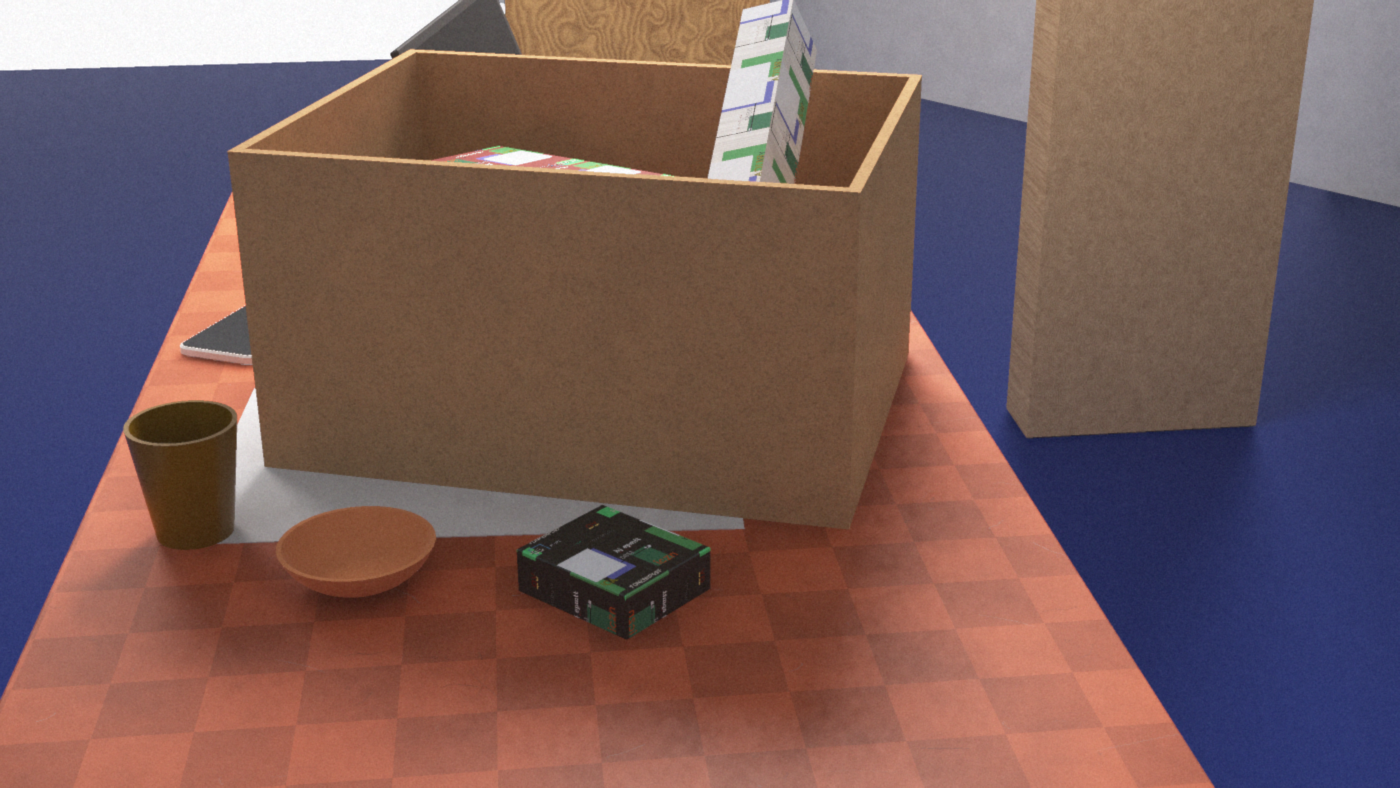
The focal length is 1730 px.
Tell me the distance from the viewpoint to the cup located at [186, 470].
Answer:
about 40.8 in
Depth estimate for the bowl located at [356, 550], please.
Answer:
about 41.5 in
When you look at this photo, can you tell me which of the two, the point at [1377, 613] or the box located at [765, 97], is positioned farther away from the camera that took it?
Answer:
the point at [1377, 613]
Looking at this photo, what's the depth of the point at [287, 558]?
Answer:
about 40.1 in
